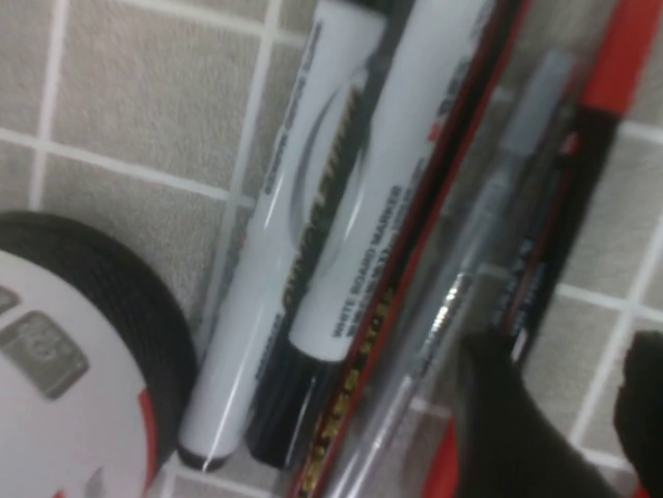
Q1. Can you tell me whether the spot at (102,447) or the spot at (481,397) is closer to the camera?
A1. the spot at (481,397)

Q2. Work out whether the spot at (477,395) or the spot at (651,370) is the more distant one.
A2. the spot at (651,370)

Q3. Depth estimate for the spot at (658,415), please.
A3. approx. 10.2 centimetres

